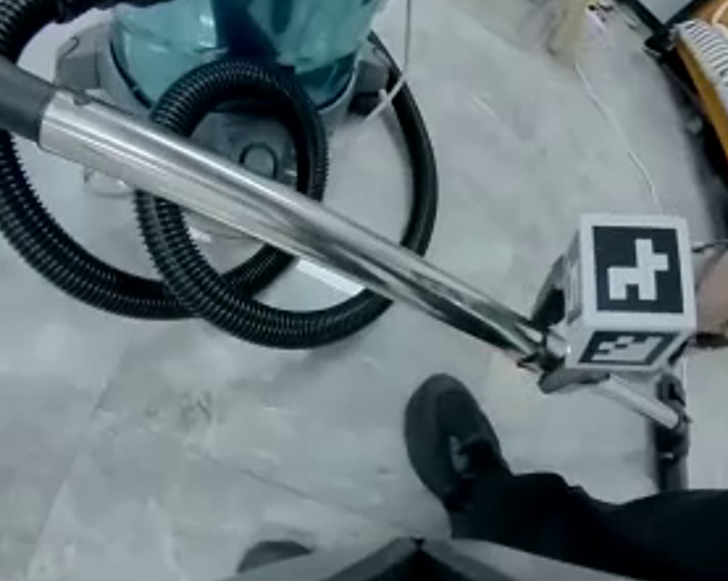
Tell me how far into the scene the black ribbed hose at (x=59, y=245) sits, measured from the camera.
Roughly 26.8 centimeters
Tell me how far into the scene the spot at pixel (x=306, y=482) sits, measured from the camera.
Roughly 37.7 centimeters
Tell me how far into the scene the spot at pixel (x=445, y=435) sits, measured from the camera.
Roughly 40.1 centimeters
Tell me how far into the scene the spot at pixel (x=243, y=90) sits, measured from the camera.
Roughly 33.8 centimeters
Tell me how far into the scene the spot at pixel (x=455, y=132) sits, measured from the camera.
Roughly 71.0 centimeters
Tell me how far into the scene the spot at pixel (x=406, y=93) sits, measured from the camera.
Roughly 62.8 centimeters
